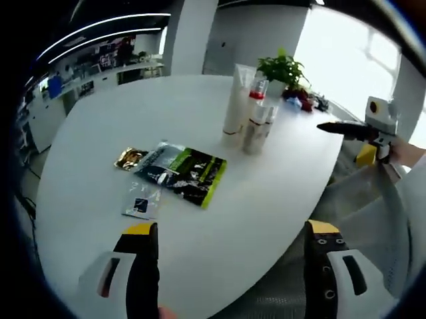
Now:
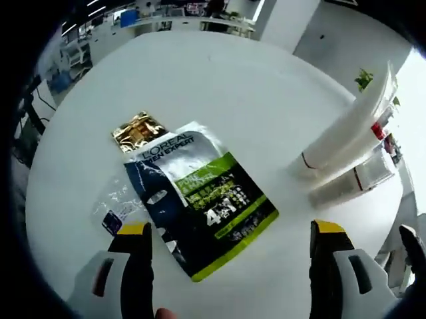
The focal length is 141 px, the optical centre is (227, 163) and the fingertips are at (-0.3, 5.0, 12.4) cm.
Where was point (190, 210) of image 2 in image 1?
[181, 174]
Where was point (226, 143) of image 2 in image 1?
[182, 144]
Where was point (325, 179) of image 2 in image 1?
[243, 135]
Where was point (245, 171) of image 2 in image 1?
[198, 151]
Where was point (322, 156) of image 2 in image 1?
[234, 124]
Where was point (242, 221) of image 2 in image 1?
[209, 170]
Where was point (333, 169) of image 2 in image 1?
[246, 129]
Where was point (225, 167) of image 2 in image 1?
[188, 153]
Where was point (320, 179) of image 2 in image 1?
[241, 137]
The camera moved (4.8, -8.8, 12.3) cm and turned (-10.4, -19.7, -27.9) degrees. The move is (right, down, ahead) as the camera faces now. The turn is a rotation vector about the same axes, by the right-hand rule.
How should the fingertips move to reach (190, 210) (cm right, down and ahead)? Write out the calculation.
In image 1: (181, 174)
Lens distortion: small
Corrected for the turn = (181, 174) rotated by (10.4, 19.7, 27.9) degrees = (235, 139)
Shift in y = 139 - 210 = -71 px
Pixels from centre = 139 - 163 = -24 px
Depth = (focal length * move down - pixels from centre * move ahead) / shift = (141 * (-8.8) - (-24) * 12.3) / (-71) = (-1240.8 - (-295.2)) / (-71) = -945.6 / (-71) = 13.3 cm
Right of the camera ~ -3.7 cm
Down from the camera ~ 4.7 cm
From the fingertips = (right, down, depth) - fingertips = (-3.7, 4.7, 13.3) - (-0.3, 5.0, 12.4) = (-3.4, -0.3, 0.9) cm
Between the fingers? maybe
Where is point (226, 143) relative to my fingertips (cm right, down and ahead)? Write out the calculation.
In image 1: (182, 144)
Lens distortion: small
Corrected for the turn = (182, 144) rotated by (10.4, 19.7, 27.9) degrees = (250, 111)
Shift in y = 111 - 143 = -32 px
Pixels from centre = 111 - 163 = -52 px
Depth = (focal length * move down - pixels from centre * move ahead) / shift = (141 * (-8.8) - (-52) * 12.3) / (-32) = (-1240.8 - (-639.6)) / (-32) = -601.2 / (-32) = 18.8 cm
Right of the camera = (x - centre x) * depth / focal length = (226 - 227) * 18.8 / 141 = -0.1 cm
Down from the camera = (y - centre y) * depth / focal length = (143 - 163) * 18.8 / 141 = -2.7 cm
From the fingertips = (right, down, depth) - fingertips = (-0.1, -2.7, 18.8) - (-0.3, 5.0, 12.4) = (0.2, -7.7, 6.4) cm
Between the fingers? no
